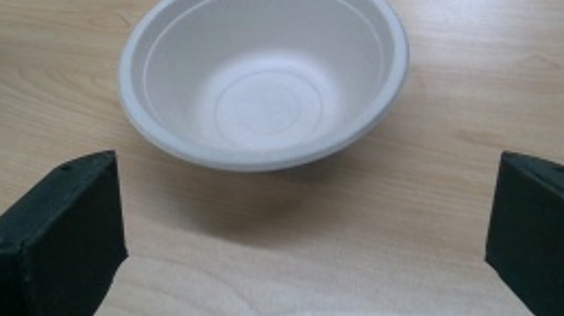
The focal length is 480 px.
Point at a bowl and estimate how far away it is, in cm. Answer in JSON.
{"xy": [264, 59], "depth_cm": 27.2}
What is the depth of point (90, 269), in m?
0.080
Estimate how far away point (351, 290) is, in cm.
19.3
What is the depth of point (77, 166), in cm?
8.7
